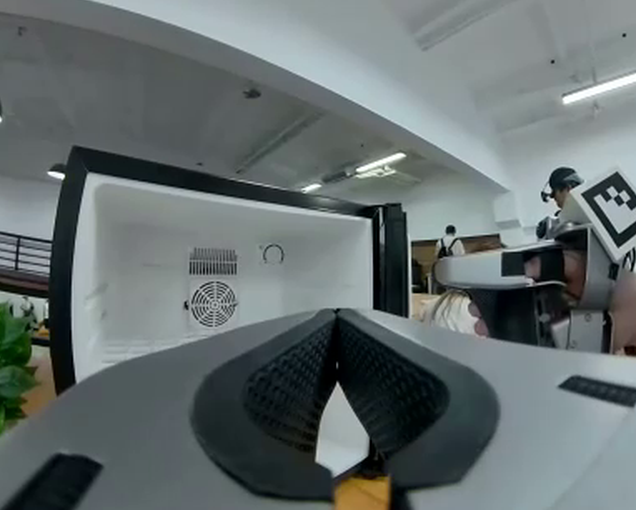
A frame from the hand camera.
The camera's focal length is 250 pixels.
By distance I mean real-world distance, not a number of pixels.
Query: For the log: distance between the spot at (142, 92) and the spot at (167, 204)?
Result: Approx. 3.25 meters
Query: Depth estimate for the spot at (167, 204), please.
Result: Approx. 0.25 meters
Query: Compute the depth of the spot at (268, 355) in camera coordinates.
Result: Approx. 0.08 meters
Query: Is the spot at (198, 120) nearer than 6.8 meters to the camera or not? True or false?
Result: True
